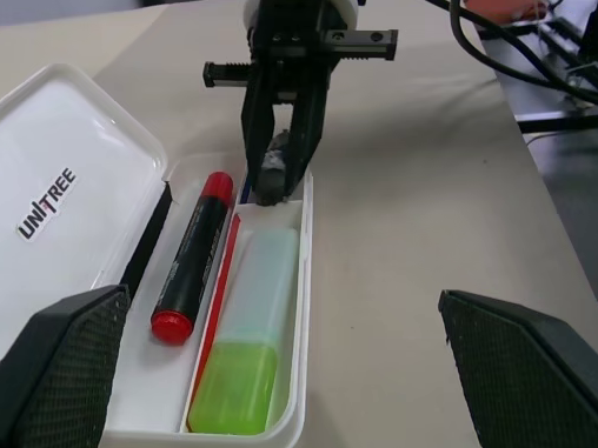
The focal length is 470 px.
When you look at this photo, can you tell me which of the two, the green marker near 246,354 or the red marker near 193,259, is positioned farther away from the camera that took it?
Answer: The red marker.
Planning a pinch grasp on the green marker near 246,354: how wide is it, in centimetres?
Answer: Around 2.5cm.
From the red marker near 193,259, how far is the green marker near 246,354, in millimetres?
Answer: Around 57mm.
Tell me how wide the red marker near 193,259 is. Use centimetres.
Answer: Around 1.6cm.
